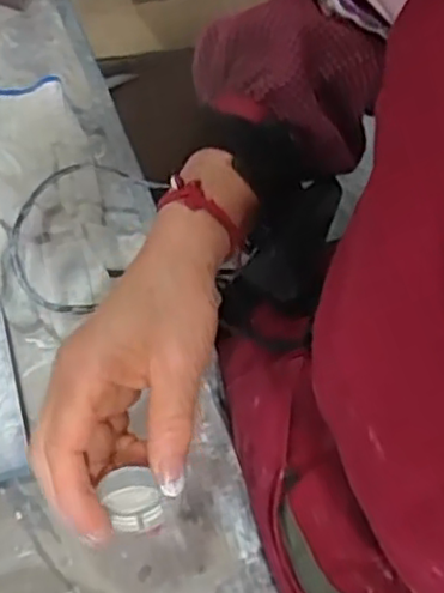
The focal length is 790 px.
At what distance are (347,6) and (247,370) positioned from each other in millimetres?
204

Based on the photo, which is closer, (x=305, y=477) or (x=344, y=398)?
(x=344, y=398)

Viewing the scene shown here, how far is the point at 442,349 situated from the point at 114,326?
0.14 metres

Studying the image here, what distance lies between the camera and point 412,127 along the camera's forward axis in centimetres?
23.9

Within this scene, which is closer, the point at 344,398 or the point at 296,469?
the point at 344,398

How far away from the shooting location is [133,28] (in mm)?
881

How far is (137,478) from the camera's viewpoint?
33.0cm

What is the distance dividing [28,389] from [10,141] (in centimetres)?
16.5

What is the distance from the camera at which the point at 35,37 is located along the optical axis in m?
0.57

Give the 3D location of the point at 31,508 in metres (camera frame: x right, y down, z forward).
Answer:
(-0.107, 0.117, 0.441)

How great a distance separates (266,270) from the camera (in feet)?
1.31

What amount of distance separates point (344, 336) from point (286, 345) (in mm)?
136

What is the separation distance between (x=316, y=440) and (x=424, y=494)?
147 millimetres

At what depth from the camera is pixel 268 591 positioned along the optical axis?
1.462 feet

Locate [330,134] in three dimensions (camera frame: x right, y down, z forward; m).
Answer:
(0.053, -0.081, 0.397)

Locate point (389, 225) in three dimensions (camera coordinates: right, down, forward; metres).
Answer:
(0.052, -0.023, 0.258)

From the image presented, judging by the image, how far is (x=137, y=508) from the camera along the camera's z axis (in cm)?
34.7

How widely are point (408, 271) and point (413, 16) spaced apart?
0.262 feet

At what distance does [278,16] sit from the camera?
37.2 cm

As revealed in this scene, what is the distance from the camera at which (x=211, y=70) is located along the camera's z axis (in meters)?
0.39
